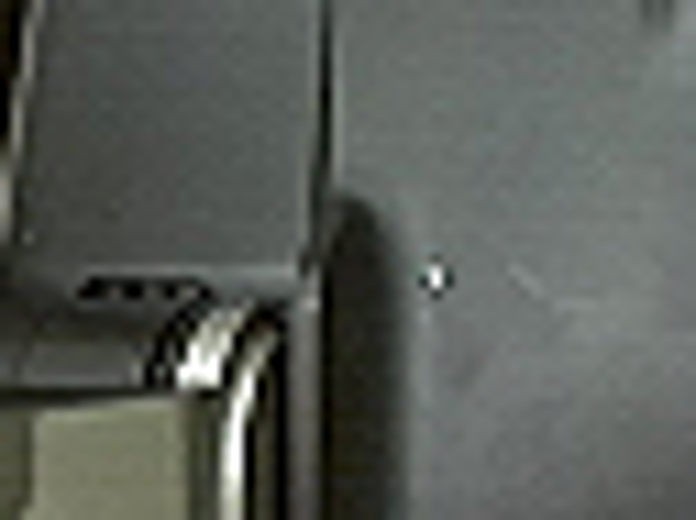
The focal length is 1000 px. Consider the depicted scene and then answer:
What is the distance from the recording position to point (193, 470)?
1.057 feet

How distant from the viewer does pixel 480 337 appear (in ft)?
1.305

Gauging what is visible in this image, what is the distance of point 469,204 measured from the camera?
1.341 ft

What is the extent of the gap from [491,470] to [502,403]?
0.025 m

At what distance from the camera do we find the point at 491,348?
1.299 feet

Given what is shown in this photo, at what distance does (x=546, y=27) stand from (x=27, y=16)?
0.920ft

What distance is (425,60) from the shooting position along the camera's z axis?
42.2 cm

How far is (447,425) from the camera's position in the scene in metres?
0.392

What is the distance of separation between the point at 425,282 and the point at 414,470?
7.4cm

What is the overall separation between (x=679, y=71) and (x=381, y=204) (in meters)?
0.121

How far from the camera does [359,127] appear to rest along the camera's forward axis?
0.423 metres

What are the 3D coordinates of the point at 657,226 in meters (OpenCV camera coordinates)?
(0.113, -0.012, 0.388)

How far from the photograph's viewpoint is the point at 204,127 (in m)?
0.494

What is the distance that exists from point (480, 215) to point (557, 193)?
30mm

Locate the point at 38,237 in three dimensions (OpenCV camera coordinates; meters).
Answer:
(-0.161, -0.012, 0.504)

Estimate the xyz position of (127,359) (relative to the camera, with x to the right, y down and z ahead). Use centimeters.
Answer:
(-7.7, 3.5, 33.9)

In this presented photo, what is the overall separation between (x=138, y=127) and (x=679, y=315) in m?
0.272

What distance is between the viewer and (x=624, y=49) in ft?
1.316

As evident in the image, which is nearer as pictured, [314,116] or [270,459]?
[270,459]
